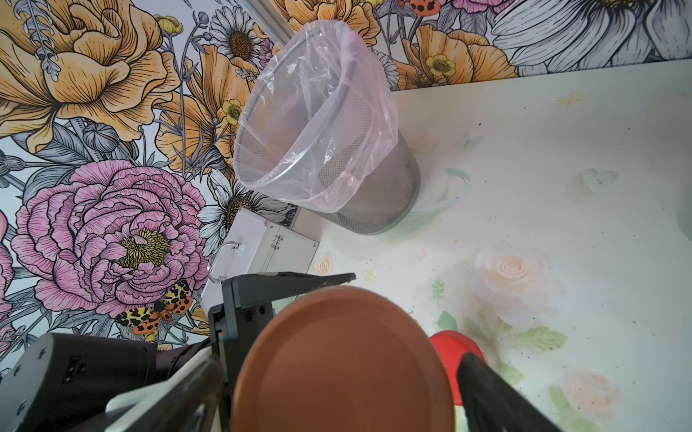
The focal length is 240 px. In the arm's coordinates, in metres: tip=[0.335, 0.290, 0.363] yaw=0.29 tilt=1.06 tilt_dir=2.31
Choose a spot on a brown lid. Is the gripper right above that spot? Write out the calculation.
Brown lid: pixel (342, 366)
Spot straight below the gripper: (341, 363)
Error right in the picture ≈ 0.005 m
Error up in the picture ≈ 0.000 m
Picture right, in the arm's axes = (cos(yaw), sin(yaw)) = (cos(0.29), sin(0.29)) = (0.958, 0.286)
Picture up, in the arm's axes = (-sin(yaw), cos(yaw)) = (-0.286, 0.958)
Move = error right * picture right + error up * picture up = 0.005 * (0.958, 0.286) + 0.000 * (-0.286, 0.958) = (0.005, 0.001) m
Target = tip + move = (0.335, 0.290) + (0.005, 0.001) = (0.340, 0.291) m
Distance to move = sqrt(0.005^2 + 0.001^2) = 0.005 m
Lined up (within 0.02 m)? 0.005 < 0.02, so yes
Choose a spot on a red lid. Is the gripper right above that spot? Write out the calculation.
Red lid: pixel (452, 344)
Spot straight below the gripper: (341, 363)
Error right in the picture ≈ -0.017 m, after correcting for the viewing angle (in raw pixels, the point is right of the landing spot)
Error up in the picture ≈ 0.008 m
Picture right, in the arm's axes = (cos(yaw), sin(yaw)) = (cos(0.29), sin(0.29)) = (0.958, 0.286)
Picture up, in the arm's axes = (-sin(yaw), cos(yaw)) = (-0.286, 0.958)
Move = error right * picture right + error up * picture up = -0.017 * (0.958, 0.286) + 0.008 * (-0.286, 0.958) = (-0.019, 0.003) m
Target = tip + move = (0.335, 0.290) + (-0.019, 0.003) = (0.316, 0.293) m
Distance to move = sqrt((-0.019)^2 + 0.003^2) = 0.019 m
Lined up (within 0.02 m)? 0.019 < 0.02, so yes
